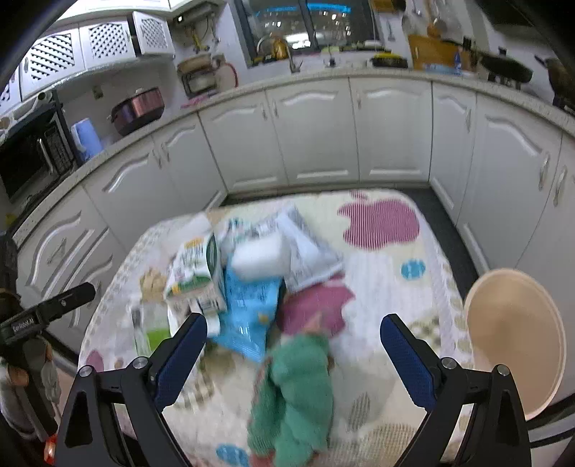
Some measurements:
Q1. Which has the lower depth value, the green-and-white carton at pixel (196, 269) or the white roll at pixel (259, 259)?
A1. The green-and-white carton is closest.

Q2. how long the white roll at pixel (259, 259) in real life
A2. Around 6.4 centimeters, longest side.

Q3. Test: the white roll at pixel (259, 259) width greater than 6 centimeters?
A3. Nope

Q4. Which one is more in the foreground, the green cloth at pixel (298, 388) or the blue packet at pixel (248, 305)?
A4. The green cloth, I think.

